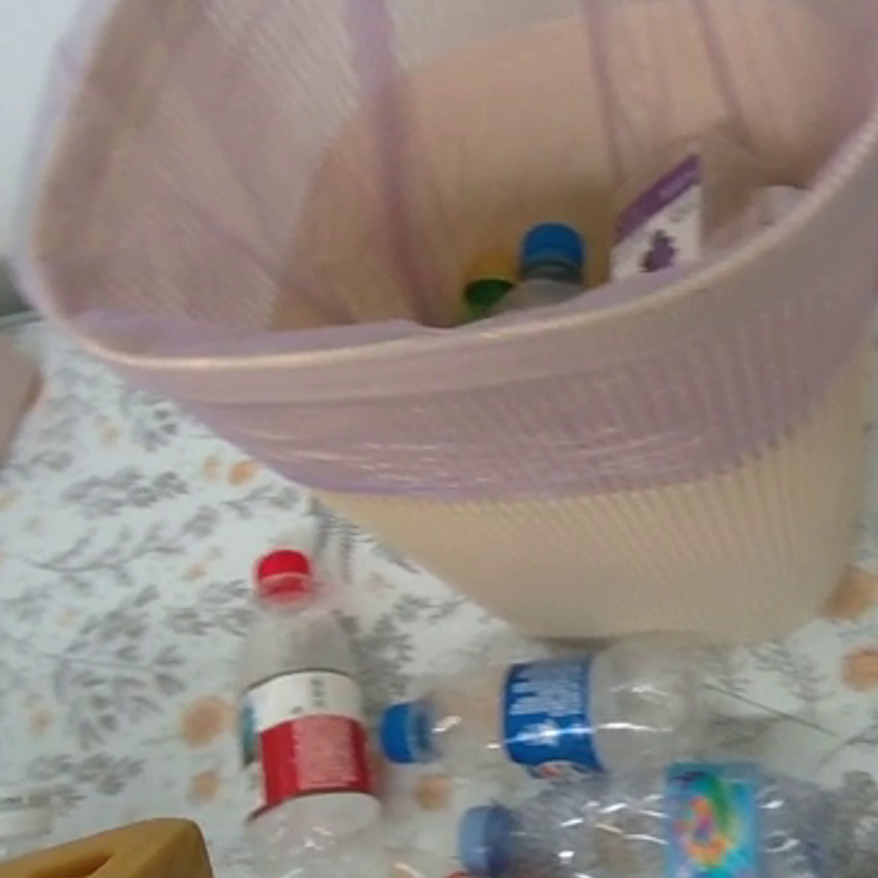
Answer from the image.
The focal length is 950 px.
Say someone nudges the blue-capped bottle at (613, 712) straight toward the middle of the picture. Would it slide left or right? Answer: Left.
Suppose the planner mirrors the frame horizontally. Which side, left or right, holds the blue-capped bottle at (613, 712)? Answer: Left.
